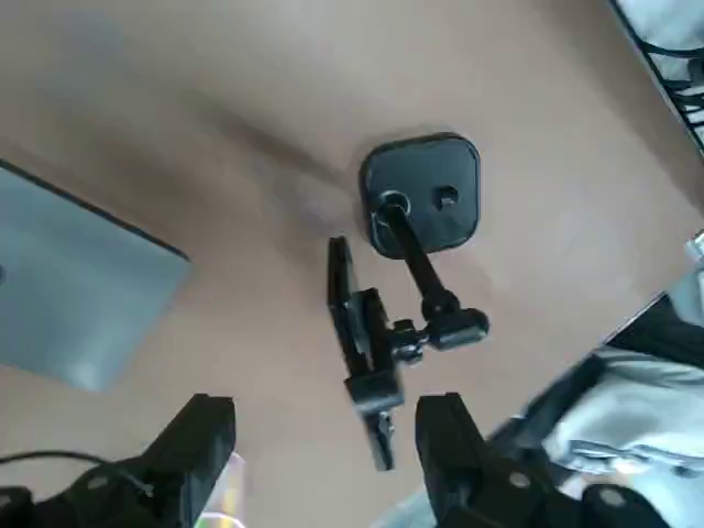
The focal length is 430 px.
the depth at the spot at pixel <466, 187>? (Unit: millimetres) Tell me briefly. Relative to the camera, the spot at pixel <466, 187> sits at a depth of 436 millimetres.
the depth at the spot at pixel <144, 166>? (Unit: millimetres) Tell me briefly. Relative to the camera, the spot at pixel <144, 166> sits at a depth of 383 millimetres.
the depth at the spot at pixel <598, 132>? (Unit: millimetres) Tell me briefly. Relative to the camera, the spot at pixel <598, 132> sits at a depth of 453 millimetres.
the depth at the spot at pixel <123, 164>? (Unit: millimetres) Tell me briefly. Relative to the camera, the spot at pixel <123, 164> sits at a depth of 379 millimetres.
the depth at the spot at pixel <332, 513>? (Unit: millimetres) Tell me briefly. Relative to the camera, the spot at pixel <332, 513> sits at a depth of 727 millimetres.
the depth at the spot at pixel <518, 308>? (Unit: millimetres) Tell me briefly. Relative to the camera, the spot at pixel <518, 308> sits at a depth of 563 millimetres.
